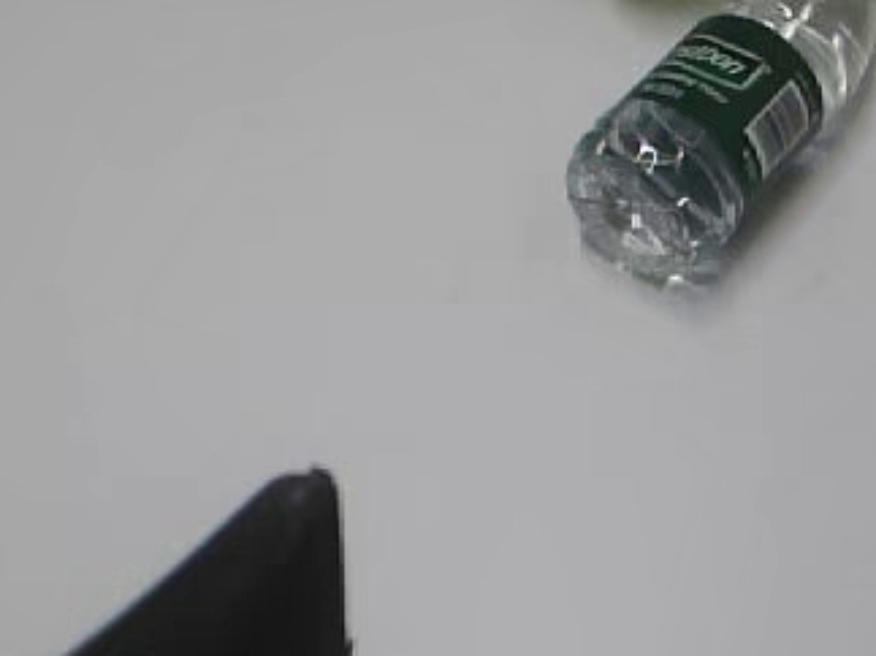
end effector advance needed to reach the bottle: 306 millimetres
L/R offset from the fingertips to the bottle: right by 24 millimetres
